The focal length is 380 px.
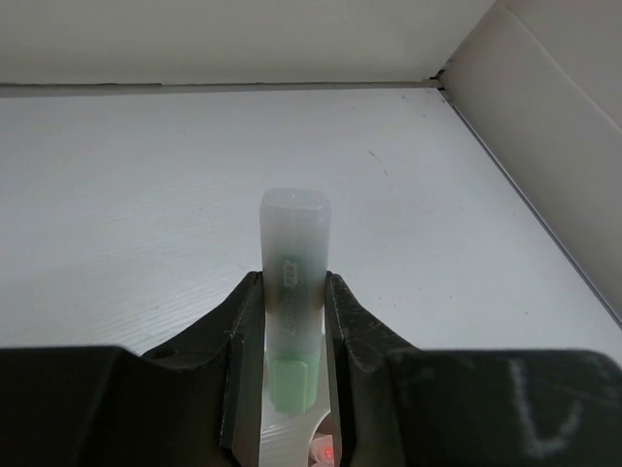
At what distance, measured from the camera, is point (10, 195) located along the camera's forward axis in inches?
11.03

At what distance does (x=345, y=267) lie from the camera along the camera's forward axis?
0.386 meters

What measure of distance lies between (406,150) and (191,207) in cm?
33.1

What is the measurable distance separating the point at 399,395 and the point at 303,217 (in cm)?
8.9

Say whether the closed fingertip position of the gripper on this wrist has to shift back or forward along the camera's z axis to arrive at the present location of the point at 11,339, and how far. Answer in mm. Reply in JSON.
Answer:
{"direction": "forward", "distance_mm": 88}

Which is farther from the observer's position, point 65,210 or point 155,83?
point 155,83

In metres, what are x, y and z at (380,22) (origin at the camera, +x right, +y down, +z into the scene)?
(0.089, -0.289, 0.506)

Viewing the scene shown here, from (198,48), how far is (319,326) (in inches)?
14.44

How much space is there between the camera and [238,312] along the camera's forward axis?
0.328ft

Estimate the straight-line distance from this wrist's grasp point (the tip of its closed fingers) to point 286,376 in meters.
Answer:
0.045

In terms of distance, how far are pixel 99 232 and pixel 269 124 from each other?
228 millimetres

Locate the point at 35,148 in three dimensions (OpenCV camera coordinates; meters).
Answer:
(-0.227, -0.074, 0.306)

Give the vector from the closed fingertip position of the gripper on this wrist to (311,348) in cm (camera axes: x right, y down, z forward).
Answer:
(0.5, 2.8, 0.4)

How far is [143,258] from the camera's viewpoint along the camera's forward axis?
0.985 feet

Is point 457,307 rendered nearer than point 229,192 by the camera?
No

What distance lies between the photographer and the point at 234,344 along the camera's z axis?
8.2 centimetres

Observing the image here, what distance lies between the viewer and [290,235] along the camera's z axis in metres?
0.126

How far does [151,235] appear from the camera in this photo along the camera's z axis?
1.025 ft

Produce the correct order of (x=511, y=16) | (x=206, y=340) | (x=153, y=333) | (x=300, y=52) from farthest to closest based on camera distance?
(x=511, y=16)
(x=300, y=52)
(x=153, y=333)
(x=206, y=340)

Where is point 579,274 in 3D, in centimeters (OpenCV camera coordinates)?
(42.2, 5.7, 59.7)

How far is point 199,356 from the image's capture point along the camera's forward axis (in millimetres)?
70

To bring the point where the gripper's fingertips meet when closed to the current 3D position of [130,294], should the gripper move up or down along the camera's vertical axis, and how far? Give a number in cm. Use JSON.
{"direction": "down", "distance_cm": 2.5}

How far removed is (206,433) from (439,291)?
0.398m

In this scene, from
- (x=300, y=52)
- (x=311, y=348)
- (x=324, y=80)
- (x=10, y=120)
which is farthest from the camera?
(x=324, y=80)

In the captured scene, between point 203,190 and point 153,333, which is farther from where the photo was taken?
point 203,190

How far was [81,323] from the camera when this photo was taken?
259mm

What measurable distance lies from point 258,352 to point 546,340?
479 millimetres
